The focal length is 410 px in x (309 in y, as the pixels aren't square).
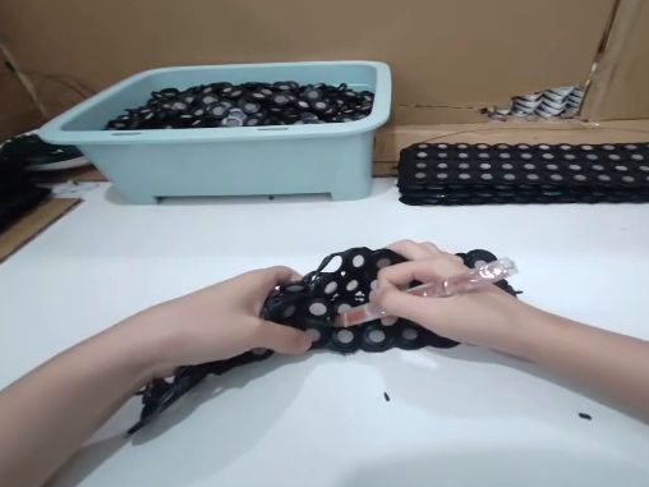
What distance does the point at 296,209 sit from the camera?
0.43 meters

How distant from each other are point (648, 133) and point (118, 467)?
0.66 meters

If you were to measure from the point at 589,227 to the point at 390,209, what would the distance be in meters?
0.19

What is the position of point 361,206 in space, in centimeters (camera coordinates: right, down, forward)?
(4.1, -5.3, 42.1)

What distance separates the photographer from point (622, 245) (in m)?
0.32

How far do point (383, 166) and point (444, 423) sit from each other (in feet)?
1.17

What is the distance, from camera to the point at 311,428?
25.0 centimetres

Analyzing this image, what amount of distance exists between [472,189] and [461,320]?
22.2cm

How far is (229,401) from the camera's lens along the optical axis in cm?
27.3

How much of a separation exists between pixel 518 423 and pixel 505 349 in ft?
0.18

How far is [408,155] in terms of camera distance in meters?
0.44

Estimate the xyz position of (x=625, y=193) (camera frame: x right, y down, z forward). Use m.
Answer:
(0.298, -0.064, 0.361)

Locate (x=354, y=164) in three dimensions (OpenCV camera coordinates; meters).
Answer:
(0.031, -0.104, 0.392)

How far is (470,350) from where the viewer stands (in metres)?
0.27

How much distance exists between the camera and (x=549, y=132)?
0.49 m

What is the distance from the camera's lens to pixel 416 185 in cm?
40.4

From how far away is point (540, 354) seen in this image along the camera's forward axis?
0.713 ft
